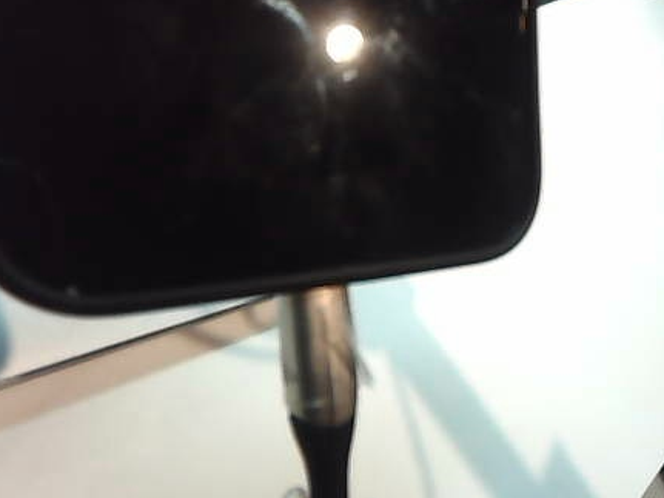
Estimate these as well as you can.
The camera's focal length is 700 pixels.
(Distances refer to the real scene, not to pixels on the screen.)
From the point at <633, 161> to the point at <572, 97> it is 11cm.
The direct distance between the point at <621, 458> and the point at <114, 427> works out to 33cm.
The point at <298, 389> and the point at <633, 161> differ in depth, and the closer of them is the point at <298, 389>.
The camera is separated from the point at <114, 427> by 23cm.
